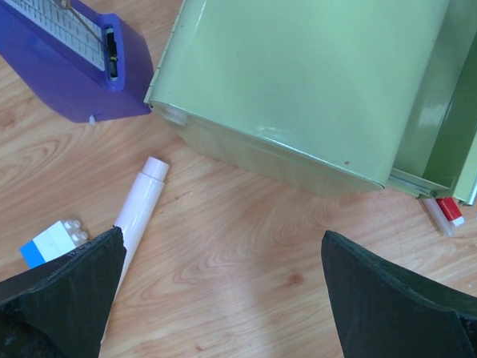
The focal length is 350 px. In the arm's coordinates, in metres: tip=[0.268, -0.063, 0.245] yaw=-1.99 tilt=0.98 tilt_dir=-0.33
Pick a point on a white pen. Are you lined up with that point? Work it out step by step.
White pen: pixel (141, 204)
Going straight down, the gripper lands at: (251, 229)
Error right in the image ~ -0.116 m
Error up in the image ~ 0.025 m
Image right, in the arm's axes = (cos(yaw), sin(yaw)) = (cos(-1.99), sin(-1.99)) = (-0.407, -0.913)
Image up, in the arm's axes = (-sin(yaw), cos(yaw)) = (0.913, -0.407)
Move = error right * image right + error up * image up = -0.116 * (-0.407, -0.913) + 0.025 * (0.913, -0.407) = (0.070, 0.096) m
Goal = tip + move = (0.268, -0.063) + (0.070, 0.096) = (0.338, 0.033) m
Length of the move = sqrt(0.070**2 + 0.096**2) = 0.119 m
Lined up (within 0.02 m)? 0.119 >= 0.02, so no
